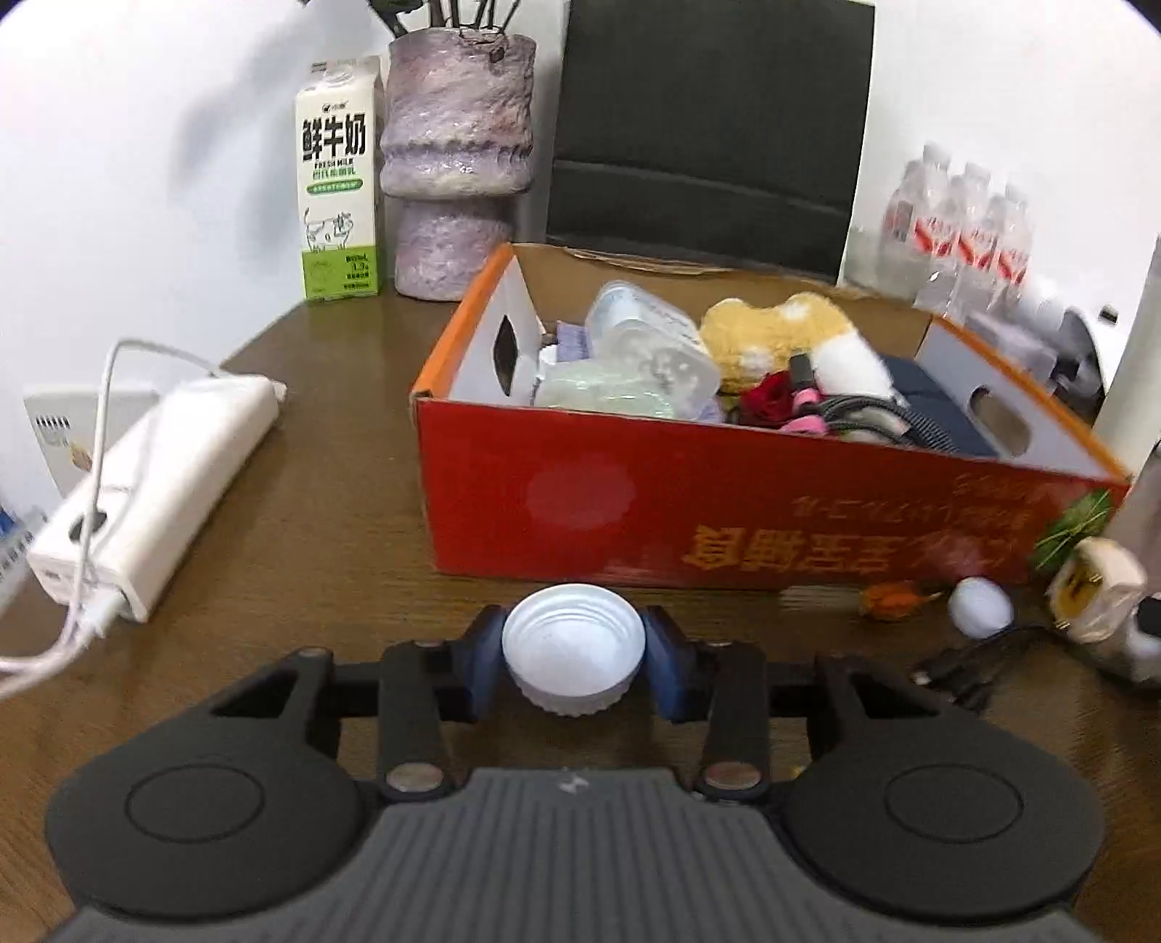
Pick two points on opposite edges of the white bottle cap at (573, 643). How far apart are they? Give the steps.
Real span ≈ 3.4 cm
Edges: (573, 584), (573, 717)
Span in pixels = 717 - 584 = 133 px
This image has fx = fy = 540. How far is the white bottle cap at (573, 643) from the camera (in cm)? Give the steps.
Distance from the camera = focal length · real span / span in pixels = 540 · 3.4 / 133 = 13.8 cm
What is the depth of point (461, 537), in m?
0.176
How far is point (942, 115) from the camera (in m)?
0.384
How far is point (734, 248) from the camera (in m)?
0.409
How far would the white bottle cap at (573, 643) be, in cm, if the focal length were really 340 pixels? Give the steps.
Distance from the camera = focal length · real span / span in pixels = 340 · 3.4 / 133 = 8.7 cm
